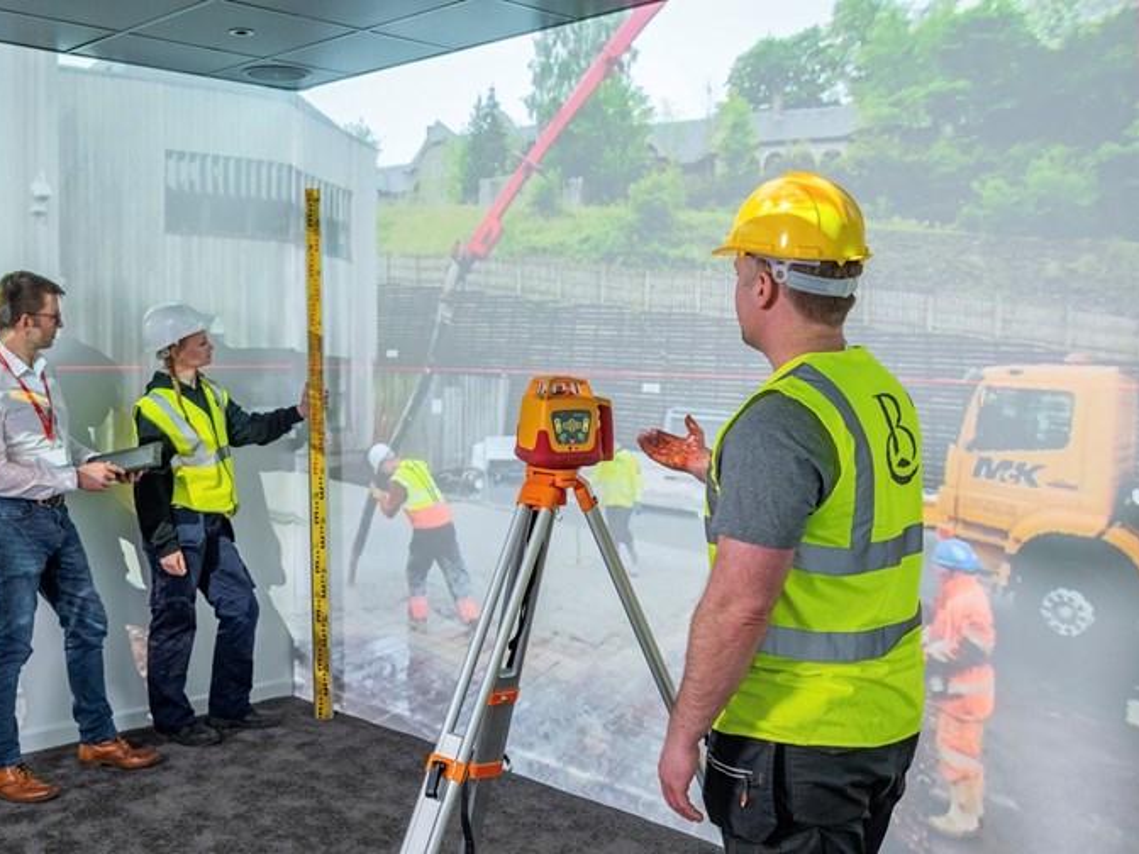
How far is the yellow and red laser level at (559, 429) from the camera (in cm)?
225.4
